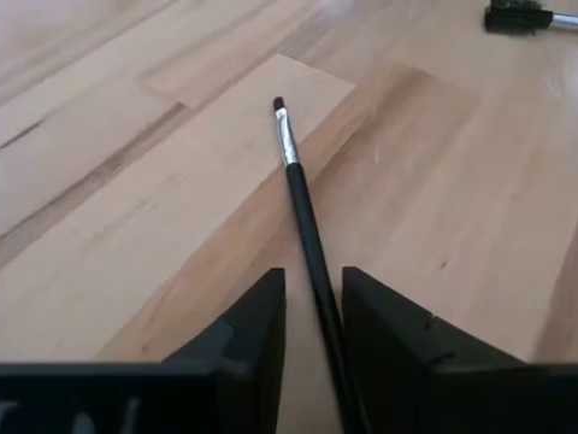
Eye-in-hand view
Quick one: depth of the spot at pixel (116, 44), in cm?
I'd estimate 17.8 cm.
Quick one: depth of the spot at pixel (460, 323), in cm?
I'd estimate 10.7 cm.
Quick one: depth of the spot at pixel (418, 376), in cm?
I'd estimate 6.1 cm.
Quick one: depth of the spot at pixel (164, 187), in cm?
I'd estimate 13.2 cm.
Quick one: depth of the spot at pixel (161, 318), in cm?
I'd estimate 10.7 cm.
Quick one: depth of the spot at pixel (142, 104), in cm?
I'd estimate 15.5 cm.
